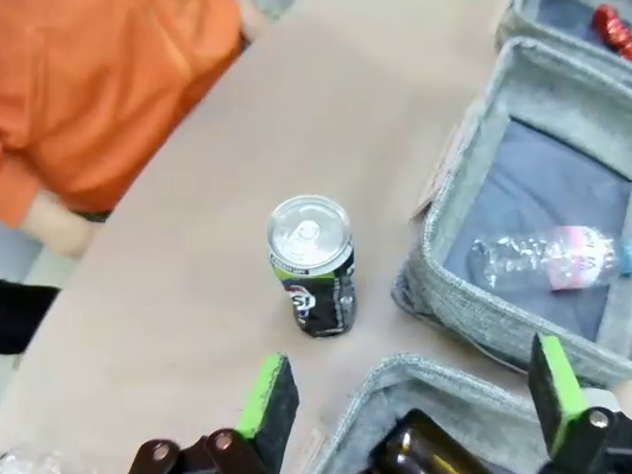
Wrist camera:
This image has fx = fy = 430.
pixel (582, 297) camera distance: 34 cm
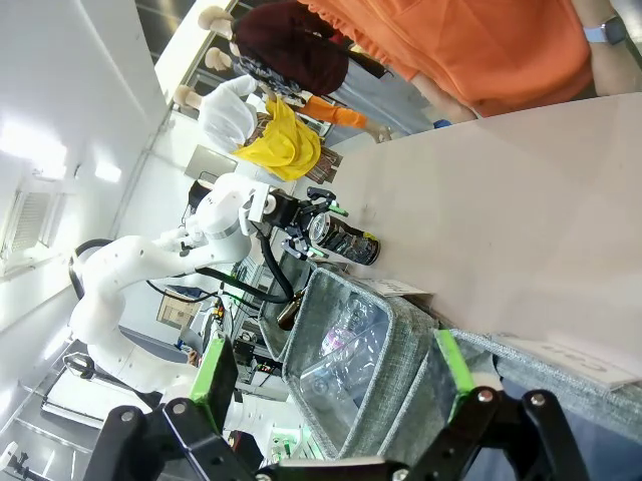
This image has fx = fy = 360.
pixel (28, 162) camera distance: 195 cm
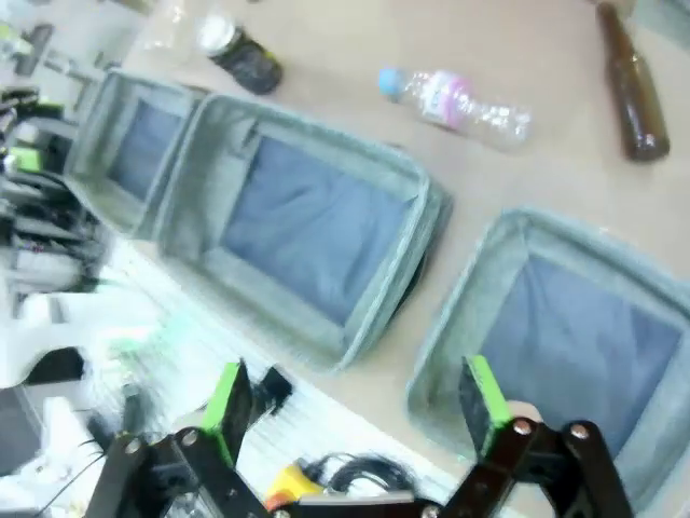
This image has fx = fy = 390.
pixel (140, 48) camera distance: 64 cm
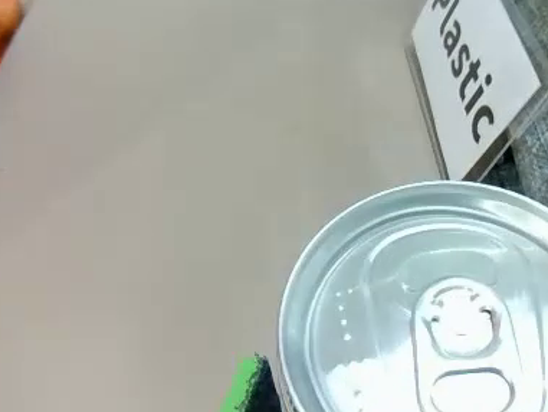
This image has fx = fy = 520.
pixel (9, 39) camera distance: 37 cm
